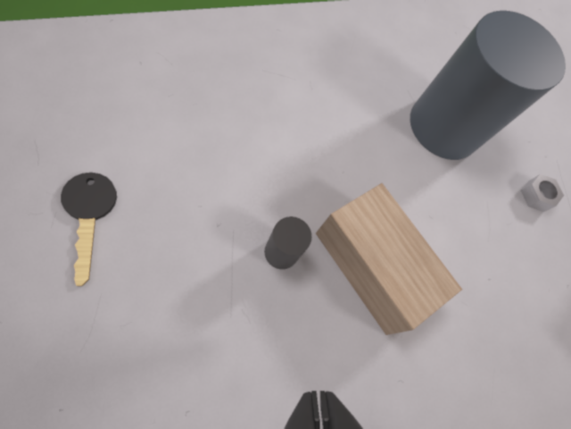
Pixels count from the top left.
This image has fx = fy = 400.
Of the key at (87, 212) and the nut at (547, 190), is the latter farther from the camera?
yes
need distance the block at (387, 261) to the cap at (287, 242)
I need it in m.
0.048 metres
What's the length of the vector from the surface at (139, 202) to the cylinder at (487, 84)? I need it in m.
0.184 metres
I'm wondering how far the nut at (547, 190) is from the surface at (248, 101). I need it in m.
0.197 metres
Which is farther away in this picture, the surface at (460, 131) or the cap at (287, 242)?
the surface at (460, 131)
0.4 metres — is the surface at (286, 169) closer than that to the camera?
yes
